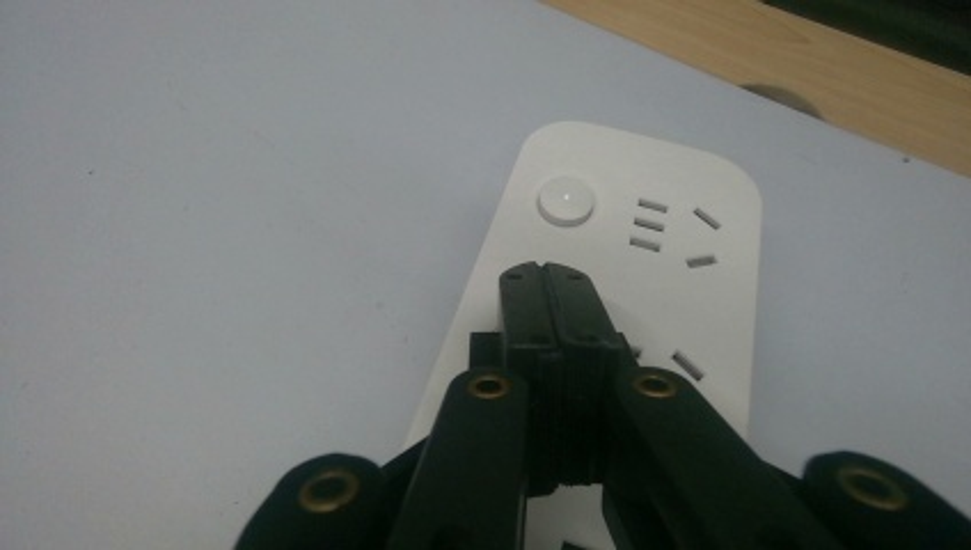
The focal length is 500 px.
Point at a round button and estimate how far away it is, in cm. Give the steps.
Position in the image: (564, 202)
Opposite edges: (537, 201), (594, 201)
Span in the image = 594 - 537 = 57 px
Actual span ≈ 1.5 cm
Depth = focal length · actual span / span in the image = 500 · 1.5 / 57 = 13.2 cm
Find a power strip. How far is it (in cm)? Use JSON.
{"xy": [688, 230], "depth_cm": 12.4}
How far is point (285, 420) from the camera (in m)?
0.128
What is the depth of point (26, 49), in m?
0.196
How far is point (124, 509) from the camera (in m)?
0.117
